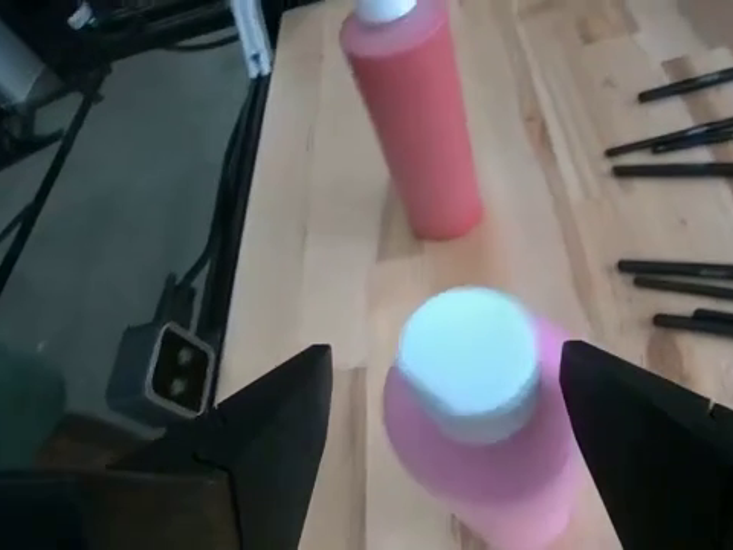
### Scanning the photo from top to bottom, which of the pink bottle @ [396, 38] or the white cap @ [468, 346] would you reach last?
the white cap

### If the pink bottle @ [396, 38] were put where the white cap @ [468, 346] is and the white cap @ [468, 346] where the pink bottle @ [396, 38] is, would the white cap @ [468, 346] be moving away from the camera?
yes

